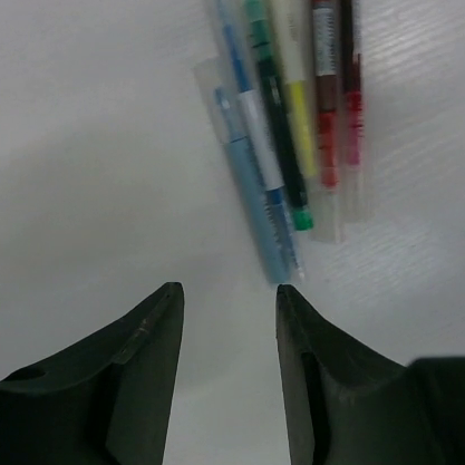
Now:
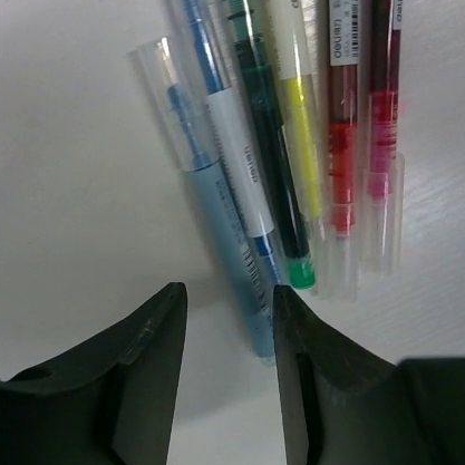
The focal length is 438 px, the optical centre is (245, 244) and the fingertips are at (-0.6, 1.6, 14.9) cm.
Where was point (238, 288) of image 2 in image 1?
[259, 227]
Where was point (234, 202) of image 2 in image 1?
[256, 165]
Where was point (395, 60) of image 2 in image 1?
[358, 73]
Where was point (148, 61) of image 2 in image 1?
[203, 73]
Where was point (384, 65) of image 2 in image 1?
[352, 75]
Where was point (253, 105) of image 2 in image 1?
[269, 100]
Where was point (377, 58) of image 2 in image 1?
[347, 71]
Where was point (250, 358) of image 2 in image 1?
[267, 289]
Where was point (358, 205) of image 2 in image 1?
[341, 170]
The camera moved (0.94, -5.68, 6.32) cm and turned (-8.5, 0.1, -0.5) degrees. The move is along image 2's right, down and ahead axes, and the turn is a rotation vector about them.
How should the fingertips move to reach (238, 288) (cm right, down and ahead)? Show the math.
In image 1: (259, 227)
Lens distortion: small
Without the rotation = (259, 227) rotated by (8.5, -0.1, 0.5) degrees = (259, 161)
Shift in y = 161 - 288 = -127 px
Pixels from centre = 161 - 244 = -83 px
Depth = (focal length × move down - pixels from centre × move ahead) / shift = (438 × (-5.68) - (-83) × 6.32) / (-127) = (-2487.84 - (-524.56)) / (-127) = -1963.28 / (-127) = 15.5 cm
Right of the camera = (x - centre x) × depth / focal length = (238 - 245) × 15.5 / 438 = -0.2 cm
Down from the camera = (y - centre y) × depth / focal length = (288 - 244) × 15.5 / 438 = 1.6 cm
Offset = (right, down, depth) - fingertips = (-0.2, 1.6, 15.5) - (-0.6, 1.6, 14.9) = (0.4, 0.0, 0.6) cm
Between the fingers? yes
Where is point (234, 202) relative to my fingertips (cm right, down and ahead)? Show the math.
In image 1: (256, 165)
Lens distortion: small
Without the rotation = (256, 165) rotated by (8.5, -0.1, 0.5) degrees = (257, 96)
Shift in y = 96 - 202 = -106 px
Pixels from centre = 96 - 244 = -148 px
Depth = (focal length × move down - pixels from centre × move ahead) / shift = (438 × (-5.68) - (-148) × 6.32) / (-106) = (-2487.84 - (-935.36)) / (-106) = -1552.48 / (-106) = 14.6 cm
Right of the camera = (x - centre x) × depth / focal length = (234 - 245) × 14.6 / 438 = -0.4 cm
Down from the camera = (y - centre y) × depth / focal length = (202 - 244) × 14.6 / 438 = -1.4 cm
Offset = (right, down, depth) - fingertips = (-0.4, -1.4, 14.6) - (-0.6, 1.6, 14.9) = (0.2, -3.0, -0.3) cm
Between the fingers? no
